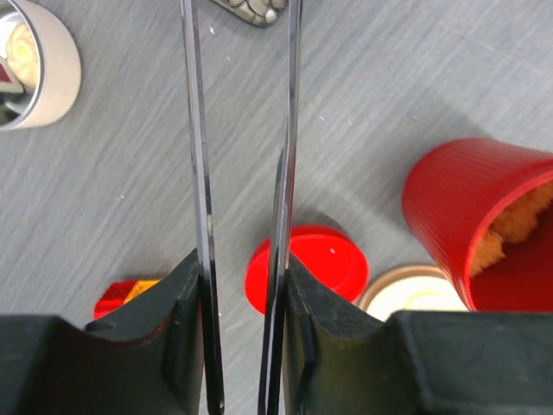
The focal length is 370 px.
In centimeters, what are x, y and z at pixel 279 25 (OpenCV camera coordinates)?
(0.2, -15.7, 32.2)

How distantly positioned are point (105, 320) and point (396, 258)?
12.95 inches

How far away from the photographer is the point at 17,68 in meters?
0.317

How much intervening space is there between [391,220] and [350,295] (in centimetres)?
8.1

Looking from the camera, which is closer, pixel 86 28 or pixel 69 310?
pixel 86 28

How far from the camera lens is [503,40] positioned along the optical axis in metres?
0.310

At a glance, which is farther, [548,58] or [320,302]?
[548,58]

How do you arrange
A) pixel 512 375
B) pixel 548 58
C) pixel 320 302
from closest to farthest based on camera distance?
pixel 512 375, pixel 320 302, pixel 548 58

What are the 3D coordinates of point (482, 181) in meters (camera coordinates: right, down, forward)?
(0.118, -0.015, 0.223)

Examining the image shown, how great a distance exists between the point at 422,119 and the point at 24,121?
0.346m

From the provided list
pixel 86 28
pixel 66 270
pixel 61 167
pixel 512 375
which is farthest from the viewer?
pixel 66 270

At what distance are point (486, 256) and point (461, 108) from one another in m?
0.124

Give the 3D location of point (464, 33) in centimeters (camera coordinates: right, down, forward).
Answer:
(15.1, -14.0, 31.1)

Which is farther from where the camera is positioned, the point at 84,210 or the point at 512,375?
the point at 84,210

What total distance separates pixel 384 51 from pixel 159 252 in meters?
0.289

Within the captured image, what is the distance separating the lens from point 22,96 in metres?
0.357

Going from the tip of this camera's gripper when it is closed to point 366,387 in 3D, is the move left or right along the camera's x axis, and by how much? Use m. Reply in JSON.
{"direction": "right", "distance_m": 0.024}

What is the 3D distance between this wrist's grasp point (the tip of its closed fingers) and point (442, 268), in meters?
0.152

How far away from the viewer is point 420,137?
33.5 centimetres

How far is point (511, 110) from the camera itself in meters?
0.323

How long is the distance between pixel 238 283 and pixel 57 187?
0.724 feet

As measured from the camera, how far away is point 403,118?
333mm

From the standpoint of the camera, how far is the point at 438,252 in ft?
0.799

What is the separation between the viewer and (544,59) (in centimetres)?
31.1

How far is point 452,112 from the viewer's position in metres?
0.328

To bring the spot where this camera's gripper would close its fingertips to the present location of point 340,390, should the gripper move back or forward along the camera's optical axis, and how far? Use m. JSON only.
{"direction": "back", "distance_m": 0.096}

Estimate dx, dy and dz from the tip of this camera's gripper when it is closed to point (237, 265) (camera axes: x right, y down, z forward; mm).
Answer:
(-27, 42, 237)
